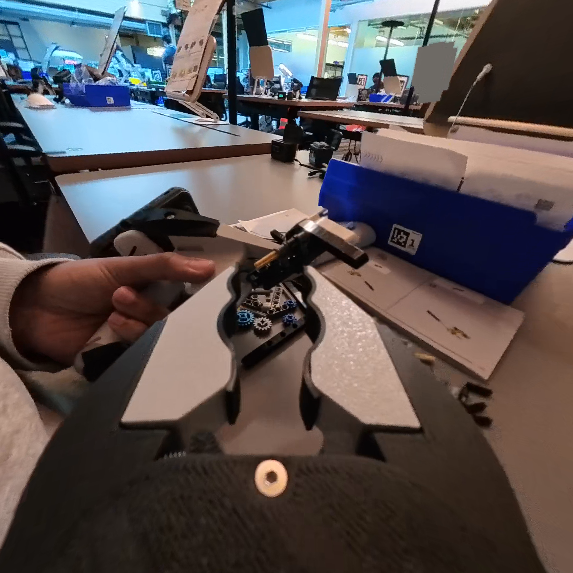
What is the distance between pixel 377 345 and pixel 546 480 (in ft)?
0.595

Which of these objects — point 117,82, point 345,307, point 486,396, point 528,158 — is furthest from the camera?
point 117,82

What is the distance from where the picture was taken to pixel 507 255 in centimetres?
28.5

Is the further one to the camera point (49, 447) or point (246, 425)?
point (246, 425)

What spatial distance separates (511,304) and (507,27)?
1.352 ft

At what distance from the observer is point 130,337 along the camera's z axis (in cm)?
17.3

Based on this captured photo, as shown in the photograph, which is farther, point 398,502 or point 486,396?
point 486,396

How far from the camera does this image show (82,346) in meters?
0.178

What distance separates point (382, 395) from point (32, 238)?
1.101 metres

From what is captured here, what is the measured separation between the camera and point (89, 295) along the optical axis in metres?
0.172

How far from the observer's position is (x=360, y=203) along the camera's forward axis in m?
0.390

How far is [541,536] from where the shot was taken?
14.6 cm

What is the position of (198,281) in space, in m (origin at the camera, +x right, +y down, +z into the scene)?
(-0.059, -0.003, 0.176)

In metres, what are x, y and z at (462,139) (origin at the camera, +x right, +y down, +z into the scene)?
(0.266, -0.224, 0.431)

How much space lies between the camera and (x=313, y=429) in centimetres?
18.0

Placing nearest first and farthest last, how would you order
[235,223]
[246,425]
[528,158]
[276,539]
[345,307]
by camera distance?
[276,539] → [345,307] → [246,425] → [528,158] → [235,223]

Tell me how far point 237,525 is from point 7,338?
0.195 meters

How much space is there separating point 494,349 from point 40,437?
334 mm

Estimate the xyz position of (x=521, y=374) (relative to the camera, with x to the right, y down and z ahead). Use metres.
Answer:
(0.194, 0.073, 0.235)

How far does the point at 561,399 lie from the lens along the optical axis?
0.218 metres

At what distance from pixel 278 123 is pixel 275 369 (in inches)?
160.52

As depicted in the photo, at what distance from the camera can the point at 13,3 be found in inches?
149.90

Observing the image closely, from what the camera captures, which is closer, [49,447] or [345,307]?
[49,447]
